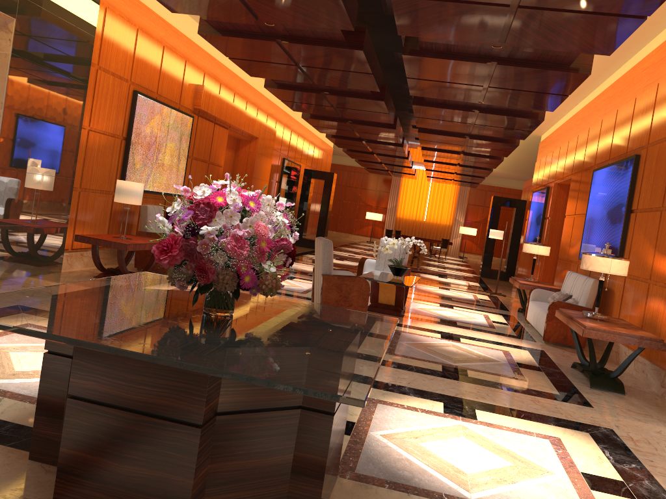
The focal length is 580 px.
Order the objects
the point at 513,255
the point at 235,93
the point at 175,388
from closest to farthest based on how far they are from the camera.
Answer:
1. the point at 175,388
2. the point at 235,93
3. the point at 513,255

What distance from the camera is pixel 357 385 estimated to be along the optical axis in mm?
1885

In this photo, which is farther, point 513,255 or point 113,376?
point 513,255

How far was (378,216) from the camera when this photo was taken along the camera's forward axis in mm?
28517

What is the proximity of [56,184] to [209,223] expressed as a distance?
5283 mm

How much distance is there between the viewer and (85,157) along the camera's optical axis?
7479mm

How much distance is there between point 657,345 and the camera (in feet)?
17.0

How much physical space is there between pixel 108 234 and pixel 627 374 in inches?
256

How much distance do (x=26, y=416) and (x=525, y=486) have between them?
8.69 feet

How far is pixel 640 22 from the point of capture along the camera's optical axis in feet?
16.1

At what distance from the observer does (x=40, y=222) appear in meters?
6.74

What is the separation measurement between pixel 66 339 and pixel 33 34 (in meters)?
5.41

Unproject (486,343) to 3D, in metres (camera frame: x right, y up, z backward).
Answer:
(1.85, -1.41, -6.96)

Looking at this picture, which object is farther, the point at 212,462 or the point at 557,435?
the point at 557,435

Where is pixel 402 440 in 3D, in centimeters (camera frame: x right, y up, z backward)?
(41, -128, -345)

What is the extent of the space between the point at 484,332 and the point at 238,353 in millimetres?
6218

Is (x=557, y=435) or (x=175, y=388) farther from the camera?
(x=557, y=435)

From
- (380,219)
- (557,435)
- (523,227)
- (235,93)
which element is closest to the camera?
(557,435)

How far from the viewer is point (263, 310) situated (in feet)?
9.53

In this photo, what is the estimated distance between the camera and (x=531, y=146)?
17.7 meters

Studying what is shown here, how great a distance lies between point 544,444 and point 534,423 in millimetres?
409

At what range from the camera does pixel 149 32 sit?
28.1ft

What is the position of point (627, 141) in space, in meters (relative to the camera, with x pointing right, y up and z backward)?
(4.01, 1.16, -7.84)
